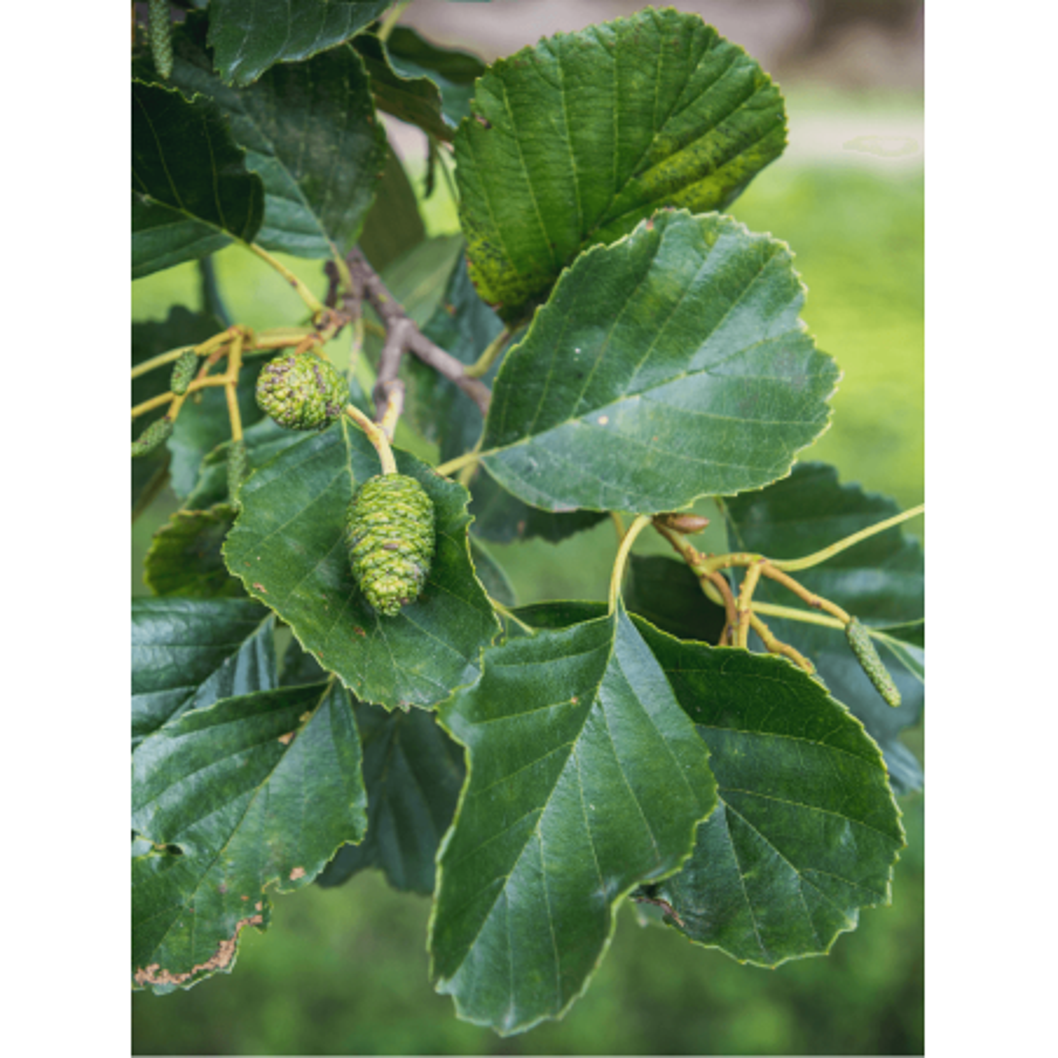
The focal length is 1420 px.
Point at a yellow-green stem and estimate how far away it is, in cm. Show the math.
Pixel: (846, 541)
Opposite edges: (775, 567), (923, 509)
Size in pixels = √((923 - 775)² + (567 - 509)²) = 159 px
True size ≈ 2.8 cm
Depth = focal length · true size / size in pixels = 1420 · 2.8 / 159 = 25.0 cm
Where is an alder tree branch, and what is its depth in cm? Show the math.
Pixel: (403, 340)
Opposite edges: (347, 258), (483, 415)
Size in pixels = √((483 - 347)² + (415 - 258)²) = 208 px
True size ≈ 4.0 cm
Depth = focal length · true size / size in pixels = 1420 · 4.0 / 208 = 27.3 cm
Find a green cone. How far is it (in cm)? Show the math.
Pixel: (392, 541)
Opposite edges: (389, 473), (392, 616)
Size in pixels = √((392 - 389)² + (616 - 473)²) = 143 px
True size ≈ 2.1 cm
Depth = focal length · true size / size in pixels = 1420 · 2.1 / 143 = 20.9 cm
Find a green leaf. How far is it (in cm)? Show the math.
Pixel: (558, 815)
Opposite edges: (492, 1026), (623, 614)
Size in pixels = √((623 - 492)² + (1026 - 614)²) = 432 px
True size ≈ 6.4 cm
Depth = focal length · true size / size in pixels = 1420 · 6.4 / 432 = 21.0 cm
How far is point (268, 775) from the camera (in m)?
0.24
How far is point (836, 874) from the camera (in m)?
0.22
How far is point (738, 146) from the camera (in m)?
0.25
